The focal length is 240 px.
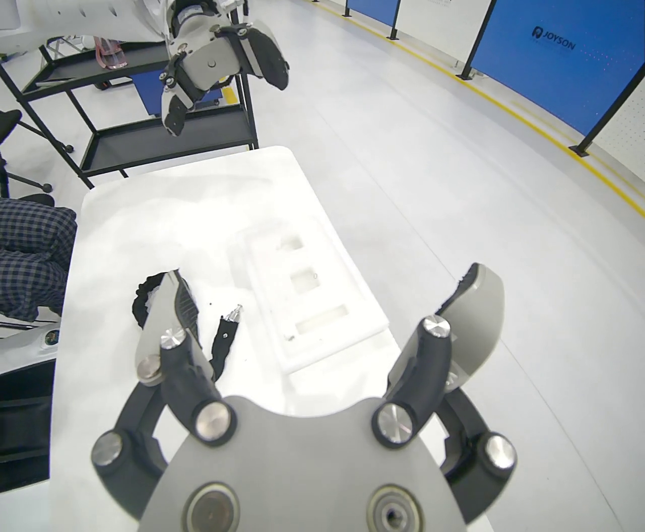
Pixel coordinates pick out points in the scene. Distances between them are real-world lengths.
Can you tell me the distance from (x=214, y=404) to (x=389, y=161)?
1.853m

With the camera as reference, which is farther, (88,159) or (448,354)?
(88,159)

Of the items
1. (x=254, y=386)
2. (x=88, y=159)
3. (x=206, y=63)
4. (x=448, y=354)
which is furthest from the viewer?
(x=88, y=159)

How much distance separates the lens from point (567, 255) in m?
1.273

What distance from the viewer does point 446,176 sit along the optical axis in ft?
5.295

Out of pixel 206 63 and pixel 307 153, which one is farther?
pixel 307 153

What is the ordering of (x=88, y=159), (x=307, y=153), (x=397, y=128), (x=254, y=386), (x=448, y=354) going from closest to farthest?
(x=448, y=354), (x=254, y=386), (x=88, y=159), (x=307, y=153), (x=397, y=128)

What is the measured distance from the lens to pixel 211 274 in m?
0.506

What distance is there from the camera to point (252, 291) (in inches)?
19.17

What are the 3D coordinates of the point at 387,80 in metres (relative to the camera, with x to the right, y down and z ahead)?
(0.787, -1.809, 2.429)

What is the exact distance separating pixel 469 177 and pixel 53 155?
118.54 inches

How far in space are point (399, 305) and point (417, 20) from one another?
3.942 meters

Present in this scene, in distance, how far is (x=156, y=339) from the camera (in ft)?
0.271

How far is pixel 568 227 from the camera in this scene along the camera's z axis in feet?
4.563

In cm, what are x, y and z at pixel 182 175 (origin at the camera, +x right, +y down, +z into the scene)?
(-37.1, -22.0, 67.5)

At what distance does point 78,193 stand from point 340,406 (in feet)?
6.387

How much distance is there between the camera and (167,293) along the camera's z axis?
0.317 ft

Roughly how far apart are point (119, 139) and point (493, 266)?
200.5 centimetres

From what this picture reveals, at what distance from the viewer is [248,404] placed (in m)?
0.060

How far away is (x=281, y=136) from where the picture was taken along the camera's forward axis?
1.797 m

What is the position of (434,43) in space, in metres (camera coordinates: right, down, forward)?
(1.592, -2.707, 2.892)

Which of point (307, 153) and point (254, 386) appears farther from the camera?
point (307, 153)

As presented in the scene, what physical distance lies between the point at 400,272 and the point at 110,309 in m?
1.118
